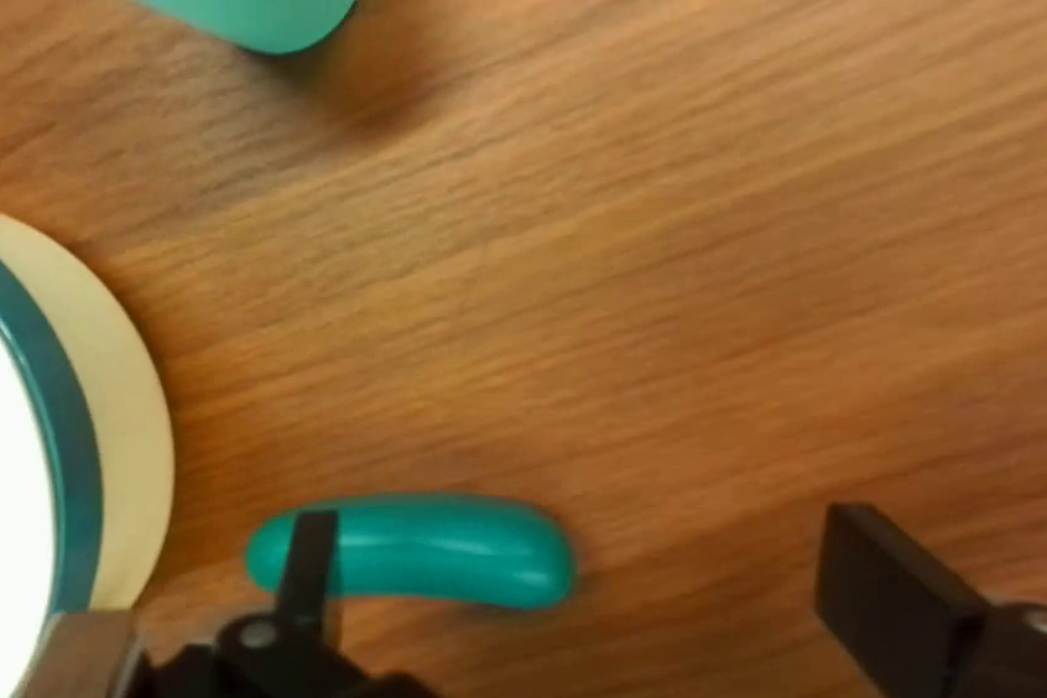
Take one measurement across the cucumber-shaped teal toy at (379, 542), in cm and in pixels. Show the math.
Physical size ≈ 7.3 cm
Endpoints: (255, 533), (572, 557)
Size in pixels = √((572 - 255)² + (557 - 533)²) = 318 px
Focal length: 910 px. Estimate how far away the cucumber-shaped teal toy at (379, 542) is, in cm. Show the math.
Depth = focal length × physical size / size in pixels = 910 × 7.3 / 318 = 20.9 cm
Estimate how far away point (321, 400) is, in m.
0.216
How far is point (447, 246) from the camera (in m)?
0.202
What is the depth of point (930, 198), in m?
0.180
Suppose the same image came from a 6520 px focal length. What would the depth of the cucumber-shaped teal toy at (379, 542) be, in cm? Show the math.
Depth = focal length × physical size / size in pixels = 6520 × 7.3 / 318 = 149.7 cm
